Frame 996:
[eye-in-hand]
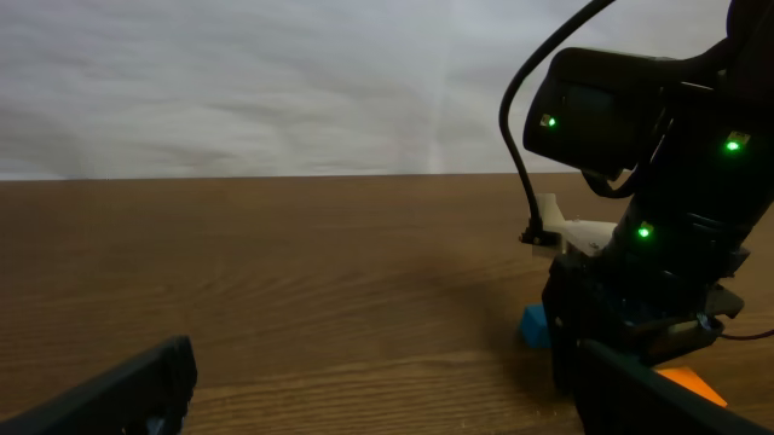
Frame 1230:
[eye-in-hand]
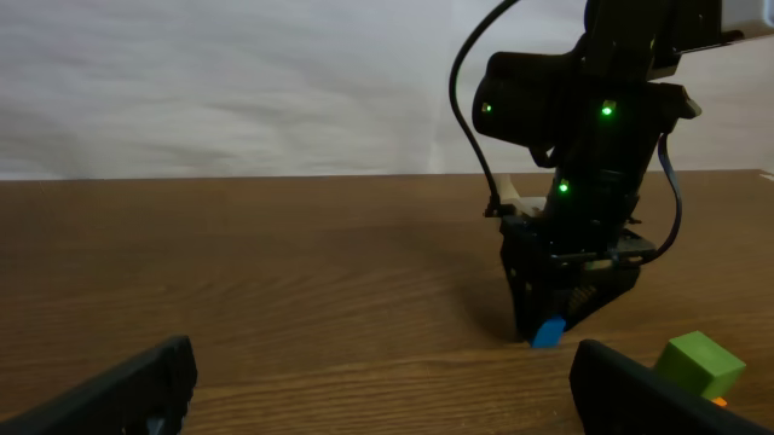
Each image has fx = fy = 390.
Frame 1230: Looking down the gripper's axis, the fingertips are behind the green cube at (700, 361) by 4.0 inches.
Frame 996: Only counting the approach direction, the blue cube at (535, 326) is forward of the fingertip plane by 7.9 inches.
